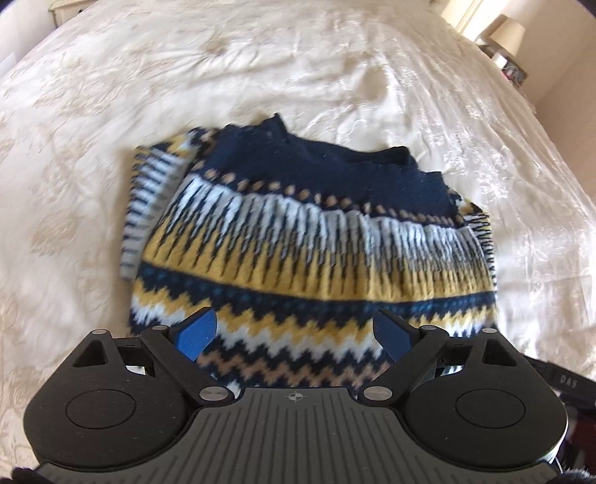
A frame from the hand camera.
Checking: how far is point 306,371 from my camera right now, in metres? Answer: 0.200 m
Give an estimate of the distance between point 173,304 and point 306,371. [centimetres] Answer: 11.5 cm
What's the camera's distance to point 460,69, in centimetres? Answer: 64.2 cm
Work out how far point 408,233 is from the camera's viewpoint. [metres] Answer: 0.270 m
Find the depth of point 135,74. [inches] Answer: 11.2 in
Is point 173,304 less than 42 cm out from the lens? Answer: yes
